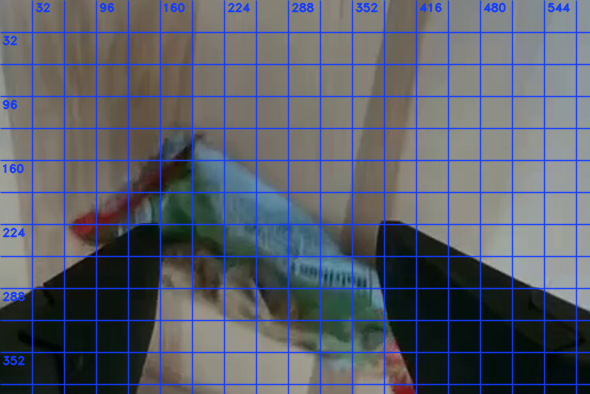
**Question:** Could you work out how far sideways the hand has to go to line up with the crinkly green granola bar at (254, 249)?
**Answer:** left by 0.3 centimetres

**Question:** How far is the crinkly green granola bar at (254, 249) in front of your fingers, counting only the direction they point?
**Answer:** 1.7 centimetres

